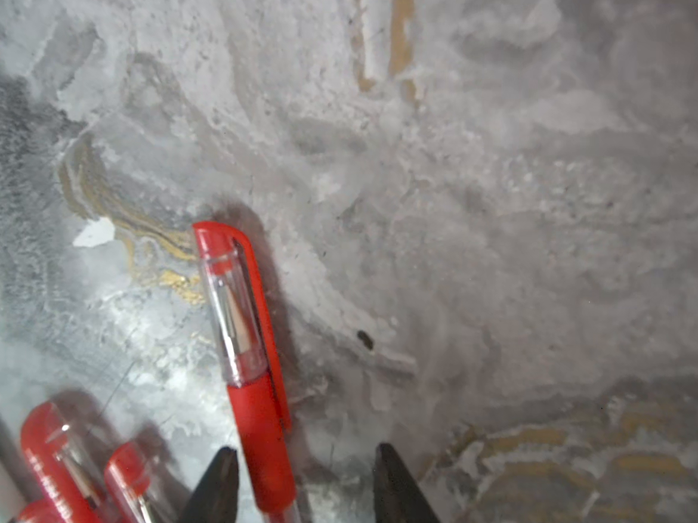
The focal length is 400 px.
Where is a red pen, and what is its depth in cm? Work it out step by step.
Location: (246, 340)
Edge pixels: (235, 418), (287, 406)
Span in pixels = √((287 - 235)² + (418 - 406)²) = 53 px
Real span ≈ 1.3 cm
Depth = focal length · real span / span in pixels = 400 · 1.3 / 53 = 9.8 cm
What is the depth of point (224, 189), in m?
0.099
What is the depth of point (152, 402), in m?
0.107
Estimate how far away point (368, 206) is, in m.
0.093
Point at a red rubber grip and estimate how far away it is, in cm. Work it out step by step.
Location: (254, 399)
Edge pixels: (249, 383), (279, 511)
Span in pixels = √((279 - 249)² + (511 - 383)²) = 131 px
Real span ≈ 3.1 cm
Depth = focal length · real span / span in pixels = 400 · 3.1 / 131 = 9.5 cm
